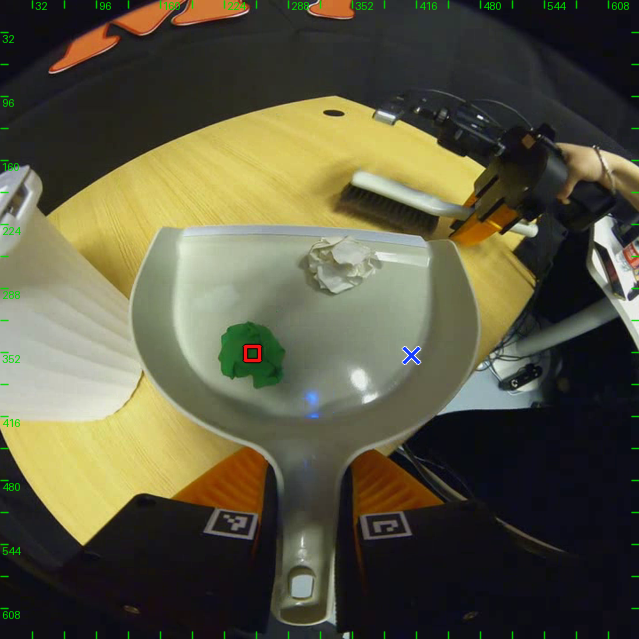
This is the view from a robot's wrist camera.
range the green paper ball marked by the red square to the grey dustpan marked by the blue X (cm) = 9.1
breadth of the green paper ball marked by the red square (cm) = 3.6
